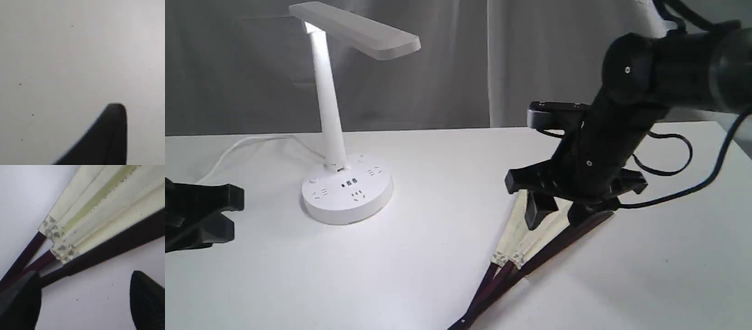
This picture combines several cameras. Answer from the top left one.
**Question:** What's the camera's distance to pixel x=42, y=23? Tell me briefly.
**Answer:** From the viewpoint of this photo, pixel x=42, y=23 is 27.5 cm away.

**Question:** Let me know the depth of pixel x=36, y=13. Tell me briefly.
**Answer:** Pixel x=36, y=13 is at a depth of 27.5 cm.

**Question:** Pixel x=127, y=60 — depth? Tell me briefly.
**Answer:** The camera sees pixel x=127, y=60 at a depth of 27.8 cm.

